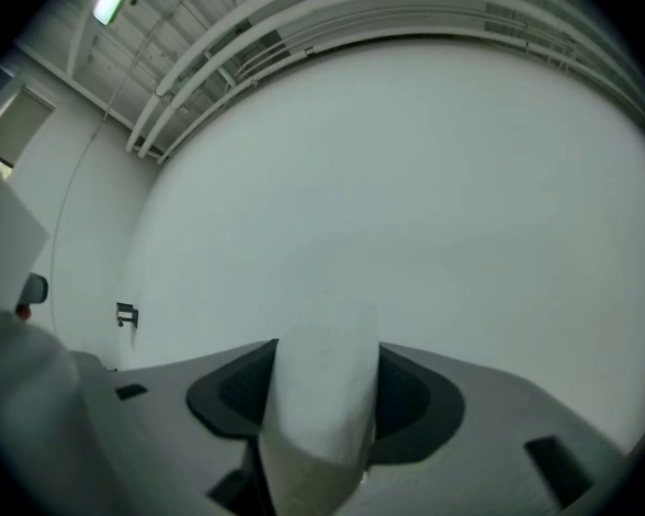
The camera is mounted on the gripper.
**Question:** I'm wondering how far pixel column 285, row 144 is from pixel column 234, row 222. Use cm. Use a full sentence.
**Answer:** In the real scene, pixel column 234, row 222 and pixel column 285, row 144 are separated by 25.4 cm, point to point.

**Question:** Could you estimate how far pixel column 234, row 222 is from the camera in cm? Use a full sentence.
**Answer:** Pixel column 234, row 222 sits 37.1 cm from the camera.

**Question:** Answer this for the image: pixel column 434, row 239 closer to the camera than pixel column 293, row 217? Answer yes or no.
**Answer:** yes

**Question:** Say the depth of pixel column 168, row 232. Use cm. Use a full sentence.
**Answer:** As far as I can tell, pixel column 168, row 232 is 56.2 cm from the camera.

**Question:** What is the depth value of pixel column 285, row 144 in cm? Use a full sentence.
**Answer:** The estimated depth of pixel column 285, row 144 from the camera is 39.9 cm.

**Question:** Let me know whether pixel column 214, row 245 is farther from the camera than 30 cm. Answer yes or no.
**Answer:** yes

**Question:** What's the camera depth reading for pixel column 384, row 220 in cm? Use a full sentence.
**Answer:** The z-distance from the camera to pixel column 384, row 220 is 24.0 cm.

